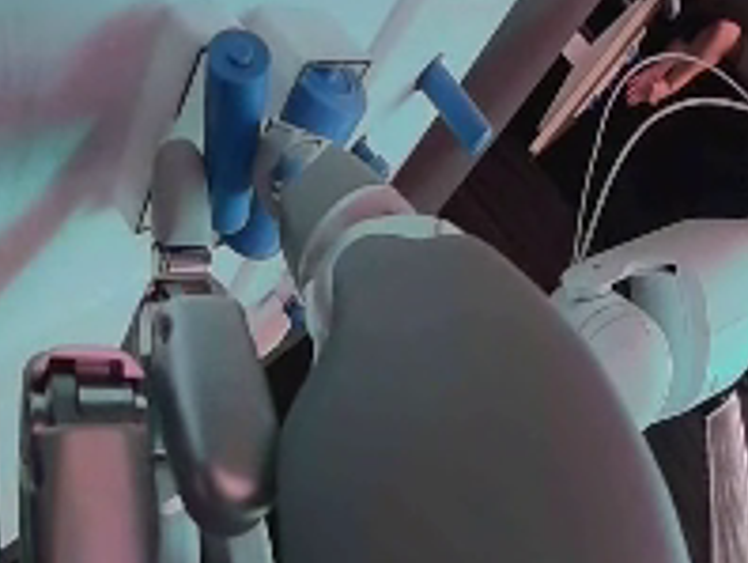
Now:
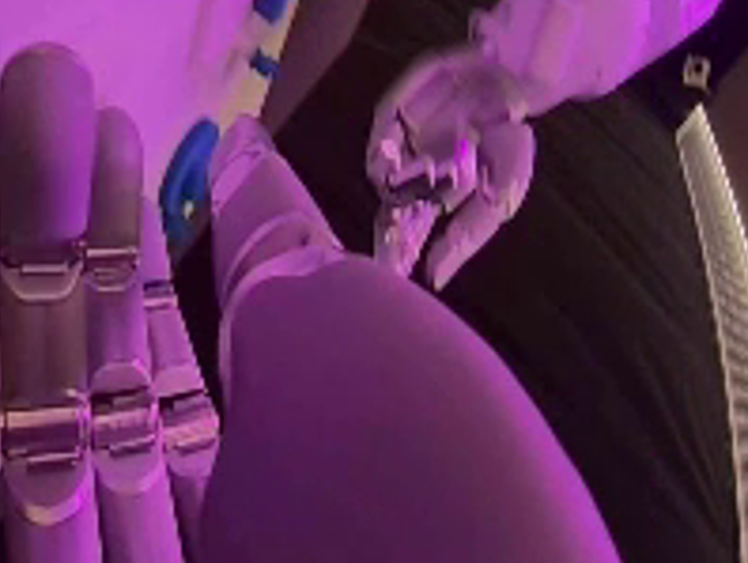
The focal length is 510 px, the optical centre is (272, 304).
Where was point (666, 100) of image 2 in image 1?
hidden
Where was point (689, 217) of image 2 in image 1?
[704, 501]
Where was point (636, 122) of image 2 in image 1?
hidden
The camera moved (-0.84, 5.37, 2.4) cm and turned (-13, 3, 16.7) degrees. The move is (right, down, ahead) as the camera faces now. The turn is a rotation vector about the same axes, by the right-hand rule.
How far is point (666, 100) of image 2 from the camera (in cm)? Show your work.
Same point in image 1: hidden, so can't triangulate
Depth by eye ≈ 242.2 cm
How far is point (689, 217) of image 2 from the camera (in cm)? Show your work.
Same point in image 1: (704, 501)
Lens distortion: too large to triangulate
Depth by eye ≈ 212.7 cm
